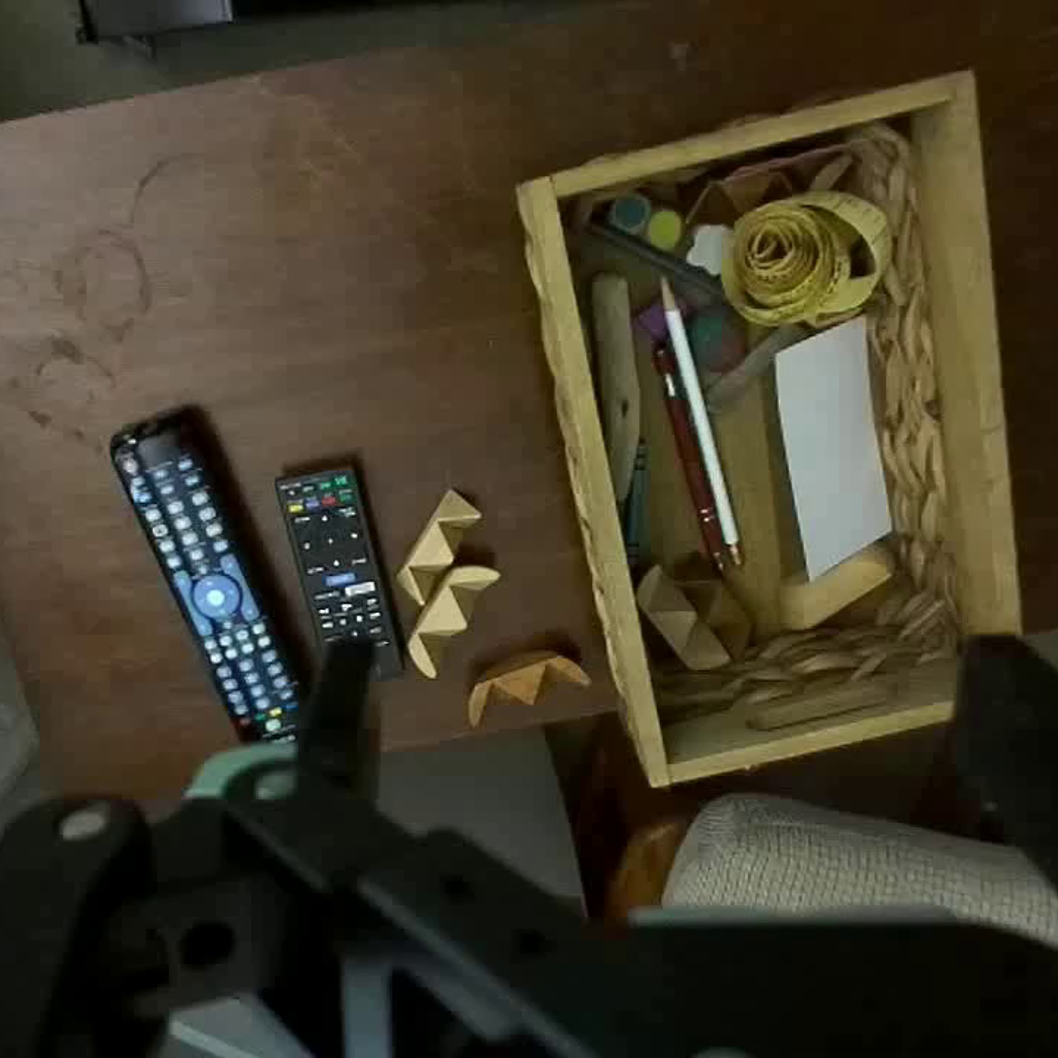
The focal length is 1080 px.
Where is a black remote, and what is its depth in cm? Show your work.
Location: (165, 465)
Edge pixels: (175, 598), (254, 562)
Size in the image = sqrt((254 - 175)^2 + (598 - 562)^2) = 87 px
Real size ≈ 5.0 cm
Depth = focal length * real size / size in the image = 1080 * 5.0 / 87 = 62.1 cm
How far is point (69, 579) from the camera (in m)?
0.633
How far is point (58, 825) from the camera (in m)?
0.106
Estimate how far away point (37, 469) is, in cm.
61.3
